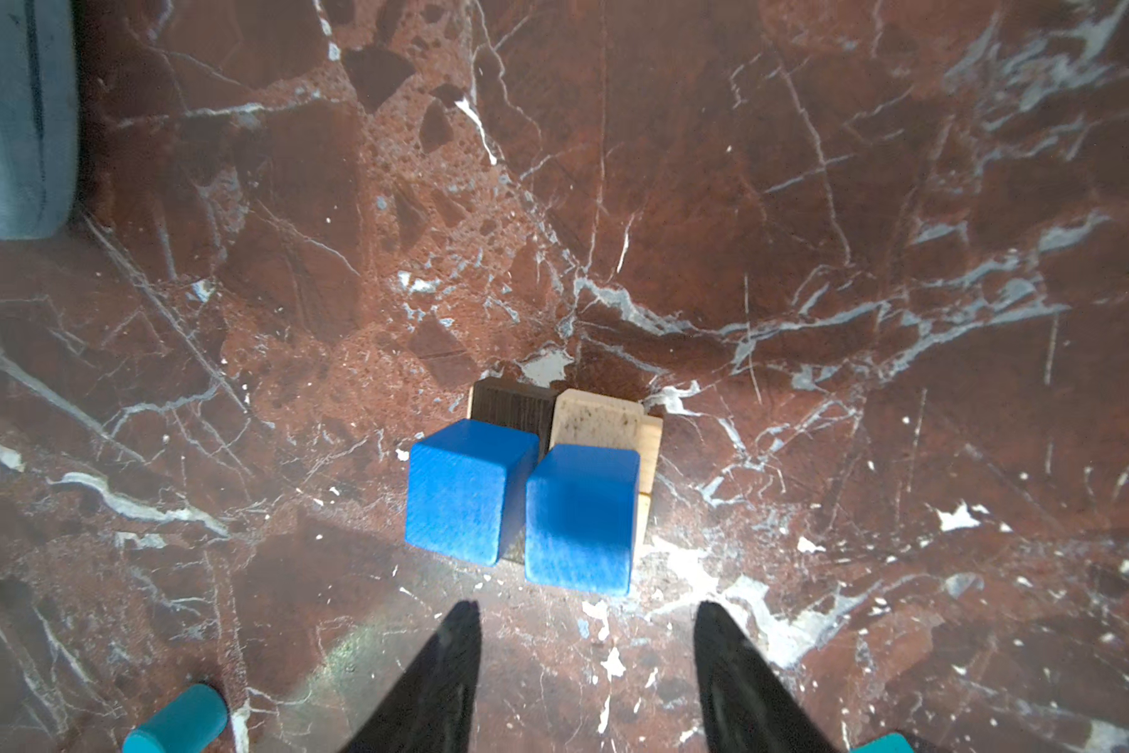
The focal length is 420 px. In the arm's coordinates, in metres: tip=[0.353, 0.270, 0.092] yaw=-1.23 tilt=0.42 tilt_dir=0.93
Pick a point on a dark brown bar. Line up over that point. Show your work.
Dark brown bar: pixel (507, 403)
Where the gripper would land: (597, 567)
Error right in the image: about -0.037 m
Error up in the image: about 0.036 m
Image right, in the arm's axes = (cos(yaw), sin(yaw)) = (cos(-1.23), sin(-1.23)) = (0.334, -0.942)
Image up, in the arm's axes = (-sin(yaw), cos(yaw)) = (0.942, 0.334)
Move = error right * image right + error up * image up = -0.037 * (0.334, -0.942) + 0.036 * (0.942, 0.334) = (0.022, 0.047) m
Goal = tip + move = (0.353, 0.270) + (0.022, 0.047) = (0.375, 0.317) m
Distance to move = sqrt(0.022^2 + 0.047^2) = 0.052 m
Lined up before the move (within 0.02 m)? 0.052 >= 0.02, so no
